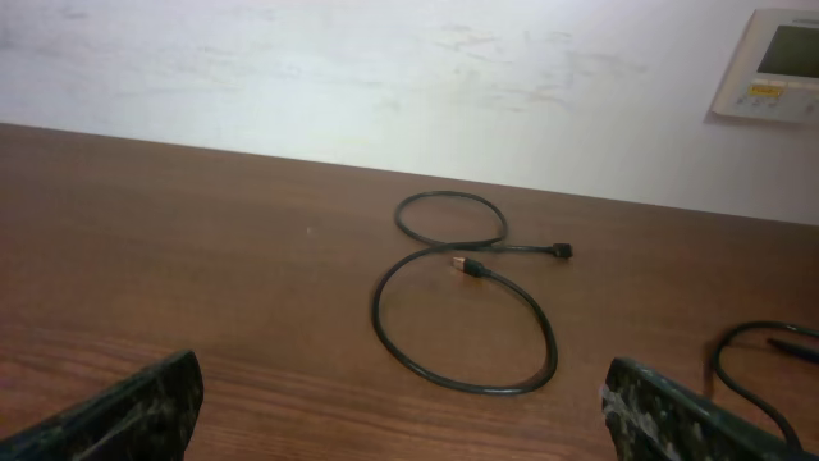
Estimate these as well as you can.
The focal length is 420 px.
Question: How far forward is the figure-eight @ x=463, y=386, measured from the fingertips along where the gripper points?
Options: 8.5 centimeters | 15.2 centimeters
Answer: 15.2 centimeters

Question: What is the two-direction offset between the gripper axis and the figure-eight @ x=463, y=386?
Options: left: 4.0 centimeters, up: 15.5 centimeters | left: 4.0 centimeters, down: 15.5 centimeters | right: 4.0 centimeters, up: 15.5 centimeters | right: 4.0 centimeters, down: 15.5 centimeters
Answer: right: 4.0 centimeters, down: 15.5 centimeters

